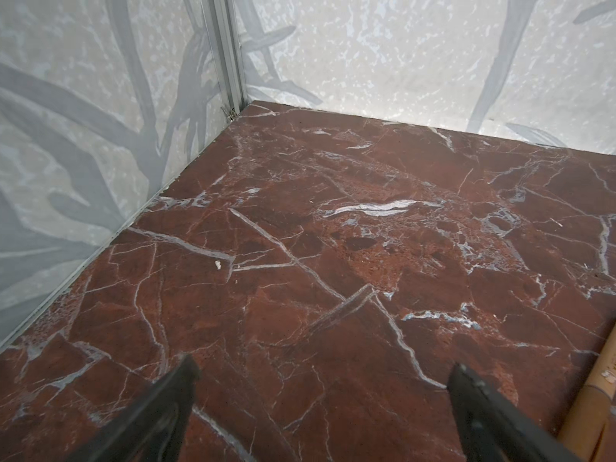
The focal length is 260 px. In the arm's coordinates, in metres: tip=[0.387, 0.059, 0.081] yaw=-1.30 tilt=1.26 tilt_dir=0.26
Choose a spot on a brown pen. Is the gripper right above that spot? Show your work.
Brown pen: at (580, 432)
Spot straight below the gripper: (315, 426)
Offset right in the picture ≈ 0.143 m
Offset up in the picture ≈ -0.005 m
Picture right, in the arm's axes = (cos(yaw), sin(yaw)) = (cos(-1.30), sin(-1.30)) = (0.267, -0.964)
Picture up, in the arm's axes = (-sin(yaw), cos(yaw)) = (0.964, 0.267)
Move = offset right · picture right + offset up · picture up = 0.143 · (0.267, -0.964) + (-0.005) · (0.964, 0.267) = (0.033, -0.139) m
New position = tip + move = (0.387, 0.059) + (0.033, -0.139) = (0.420, -0.080) m
Length of the move = √(0.033² + (-0.139)²) = 0.143 m
Lined up (within 0.02 m)? 0.143 ≥ 0.02, so no
